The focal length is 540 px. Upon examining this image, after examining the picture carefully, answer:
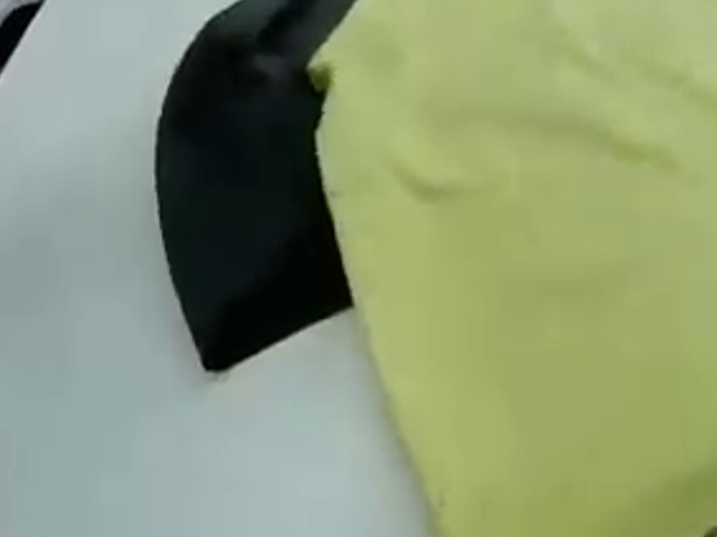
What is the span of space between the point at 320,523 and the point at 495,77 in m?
0.20

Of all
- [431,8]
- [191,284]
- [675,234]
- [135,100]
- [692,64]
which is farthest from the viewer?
[135,100]

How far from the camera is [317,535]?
14.1 cm

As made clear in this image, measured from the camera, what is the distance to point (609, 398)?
134 millimetres

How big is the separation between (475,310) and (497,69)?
0.14 m

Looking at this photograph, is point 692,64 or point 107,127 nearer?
point 692,64

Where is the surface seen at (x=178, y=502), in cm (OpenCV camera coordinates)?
(-6.2, 7.2, 15.7)

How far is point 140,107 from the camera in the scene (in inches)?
12.34

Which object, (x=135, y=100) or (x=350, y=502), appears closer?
(x=350, y=502)

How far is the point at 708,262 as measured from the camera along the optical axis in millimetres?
152

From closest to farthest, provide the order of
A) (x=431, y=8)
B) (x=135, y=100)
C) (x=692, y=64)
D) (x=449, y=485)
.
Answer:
(x=449, y=485)
(x=692, y=64)
(x=431, y=8)
(x=135, y=100)

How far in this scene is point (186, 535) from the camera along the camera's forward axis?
15.0 cm

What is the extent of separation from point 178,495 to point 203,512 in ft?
0.04

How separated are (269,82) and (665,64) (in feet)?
0.64

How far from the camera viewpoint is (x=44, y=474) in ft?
0.58

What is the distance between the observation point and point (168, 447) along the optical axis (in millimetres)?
170

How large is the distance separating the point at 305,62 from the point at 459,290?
0.17 meters

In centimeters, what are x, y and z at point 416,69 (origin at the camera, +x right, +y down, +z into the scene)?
(2.5, -9.8, 25.2)

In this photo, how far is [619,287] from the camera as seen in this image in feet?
0.50

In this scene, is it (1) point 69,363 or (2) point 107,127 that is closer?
(1) point 69,363

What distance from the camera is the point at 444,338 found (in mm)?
159

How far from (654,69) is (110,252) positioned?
0.885ft

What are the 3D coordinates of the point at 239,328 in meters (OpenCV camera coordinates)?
(-0.041, 0.019, 0.181)
